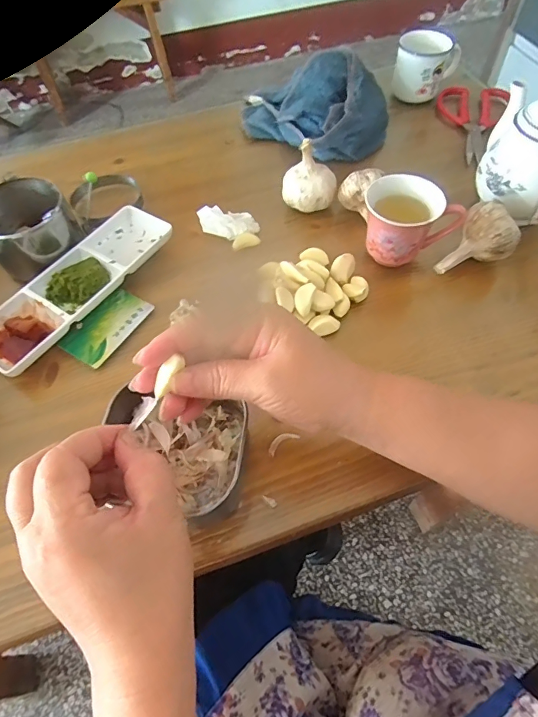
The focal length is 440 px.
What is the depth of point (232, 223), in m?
0.475
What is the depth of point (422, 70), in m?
0.568
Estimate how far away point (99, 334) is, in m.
0.431
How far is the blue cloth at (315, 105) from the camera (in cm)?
56.8
